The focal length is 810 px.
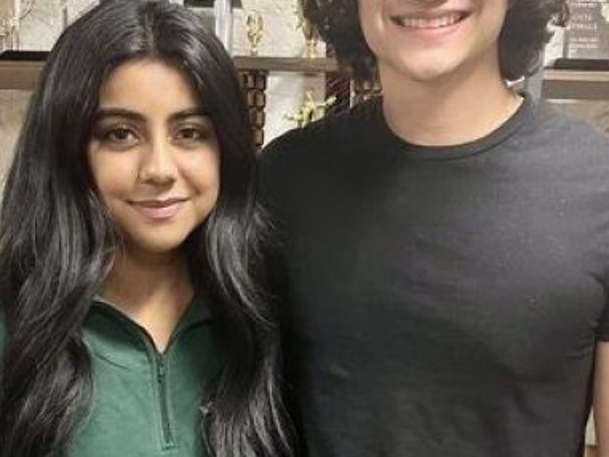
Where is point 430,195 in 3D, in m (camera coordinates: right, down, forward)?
(0.13, -0.04, 0.87)

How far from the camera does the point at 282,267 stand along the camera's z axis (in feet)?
3.06

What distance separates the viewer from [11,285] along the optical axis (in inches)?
32.5

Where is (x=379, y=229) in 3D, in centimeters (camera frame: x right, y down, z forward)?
(8, 0, 88)

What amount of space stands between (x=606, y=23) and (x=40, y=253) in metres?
1.11

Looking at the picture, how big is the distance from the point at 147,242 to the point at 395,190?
0.89 ft

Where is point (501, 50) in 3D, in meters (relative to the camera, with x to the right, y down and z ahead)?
(0.22, -0.20, 0.92)

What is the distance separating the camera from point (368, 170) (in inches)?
35.6

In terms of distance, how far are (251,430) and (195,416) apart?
62mm

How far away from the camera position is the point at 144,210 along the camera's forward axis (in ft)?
2.67

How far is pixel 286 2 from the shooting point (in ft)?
5.35

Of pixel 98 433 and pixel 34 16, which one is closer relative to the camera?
pixel 98 433

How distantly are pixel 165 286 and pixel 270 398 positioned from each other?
17 centimetres

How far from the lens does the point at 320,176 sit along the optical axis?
0.94 m

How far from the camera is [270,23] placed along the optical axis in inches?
64.1

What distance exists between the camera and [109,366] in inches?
33.3

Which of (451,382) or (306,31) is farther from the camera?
(306,31)

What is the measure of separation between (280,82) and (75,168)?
2.92ft

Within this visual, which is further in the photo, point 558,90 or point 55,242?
point 558,90

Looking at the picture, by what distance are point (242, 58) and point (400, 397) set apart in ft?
2.34

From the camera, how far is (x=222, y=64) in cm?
84
